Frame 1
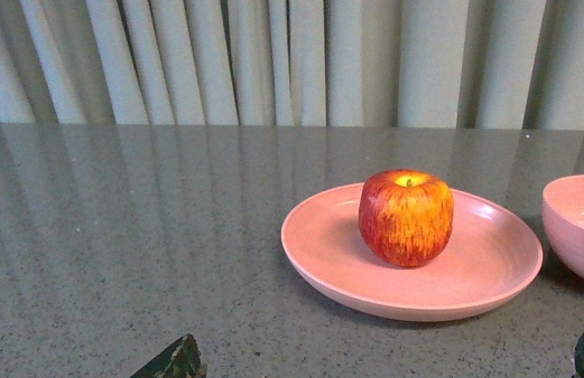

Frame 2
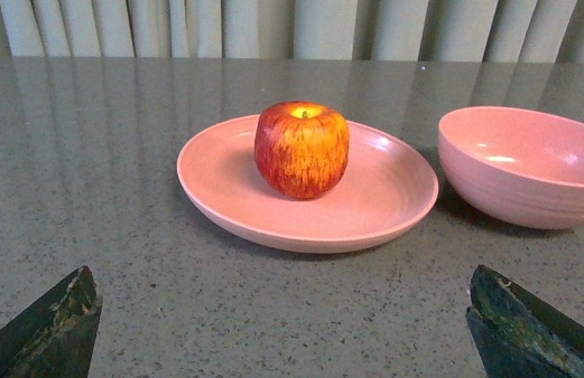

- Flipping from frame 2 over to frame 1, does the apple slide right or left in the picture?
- right
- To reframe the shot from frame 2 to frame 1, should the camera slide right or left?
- left
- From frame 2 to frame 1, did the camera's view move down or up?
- up
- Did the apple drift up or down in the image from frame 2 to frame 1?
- down
